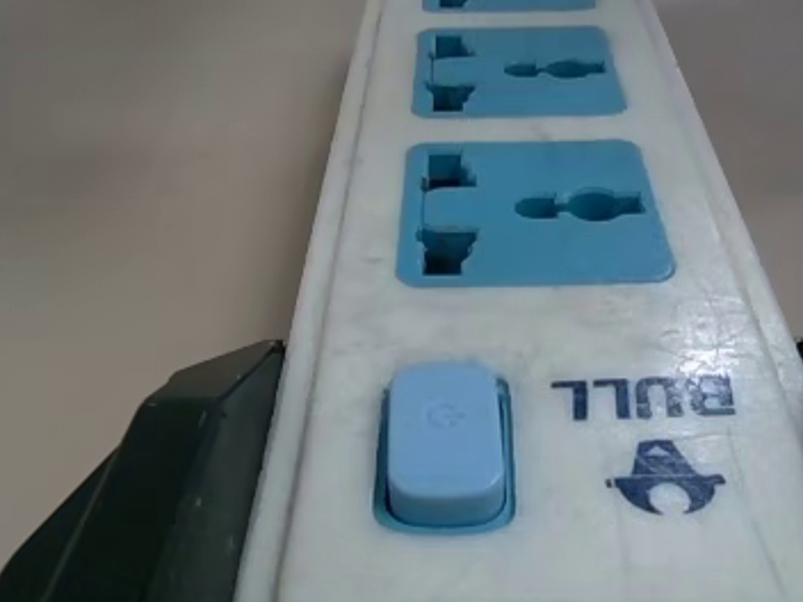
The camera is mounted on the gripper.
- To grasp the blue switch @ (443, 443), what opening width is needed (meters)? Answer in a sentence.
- The span of the blue switch @ (443, 443) from edge to edge is 0.012 m.
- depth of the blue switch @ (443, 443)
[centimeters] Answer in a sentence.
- The distance from the camera to the blue switch @ (443, 443) is 8.2 cm.
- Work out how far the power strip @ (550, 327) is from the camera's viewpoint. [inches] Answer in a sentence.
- The power strip @ (550, 327) lies at roughly 3.9 in from the camera.
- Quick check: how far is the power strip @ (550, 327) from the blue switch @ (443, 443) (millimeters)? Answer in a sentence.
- The 3D distance between the power strip @ (550, 327) and the blue switch @ (443, 443) comes to 23 mm.
